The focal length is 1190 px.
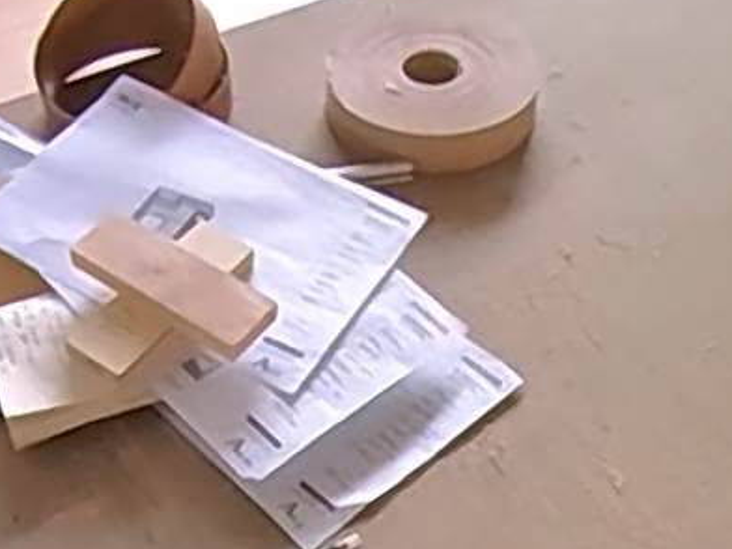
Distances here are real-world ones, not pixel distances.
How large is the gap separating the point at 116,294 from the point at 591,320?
356 mm

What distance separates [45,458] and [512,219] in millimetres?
421

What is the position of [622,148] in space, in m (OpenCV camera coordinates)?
(0.225, -0.111, 1.061)

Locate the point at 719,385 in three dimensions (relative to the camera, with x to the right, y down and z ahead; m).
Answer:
(0.254, 0.080, 0.872)

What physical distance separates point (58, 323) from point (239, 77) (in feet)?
1.19

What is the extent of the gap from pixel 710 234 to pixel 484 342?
0.24 meters

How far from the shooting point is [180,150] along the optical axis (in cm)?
96.9

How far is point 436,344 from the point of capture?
0.86 m

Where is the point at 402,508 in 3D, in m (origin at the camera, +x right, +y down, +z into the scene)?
(0.024, 0.154, 0.784)

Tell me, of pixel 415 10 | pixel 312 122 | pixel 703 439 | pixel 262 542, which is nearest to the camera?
pixel 262 542

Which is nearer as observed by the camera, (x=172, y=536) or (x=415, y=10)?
(x=172, y=536)

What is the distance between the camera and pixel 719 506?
789 millimetres

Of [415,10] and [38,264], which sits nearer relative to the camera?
[38,264]

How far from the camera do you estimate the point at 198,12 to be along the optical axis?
1017 millimetres

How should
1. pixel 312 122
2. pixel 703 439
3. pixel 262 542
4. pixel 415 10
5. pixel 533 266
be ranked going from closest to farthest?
pixel 262 542 < pixel 703 439 < pixel 533 266 < pixel 312 122 < pixel 415 10

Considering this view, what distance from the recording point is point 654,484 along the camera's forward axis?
0.80 m

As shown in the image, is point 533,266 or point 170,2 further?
point 170,2

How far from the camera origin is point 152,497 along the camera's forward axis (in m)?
0.78

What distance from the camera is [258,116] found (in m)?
1.09

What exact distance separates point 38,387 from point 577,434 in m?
0.37

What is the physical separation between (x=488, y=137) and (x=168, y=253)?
1.073ft

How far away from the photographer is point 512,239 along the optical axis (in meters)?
0.96

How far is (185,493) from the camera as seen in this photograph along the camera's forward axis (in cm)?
78.5
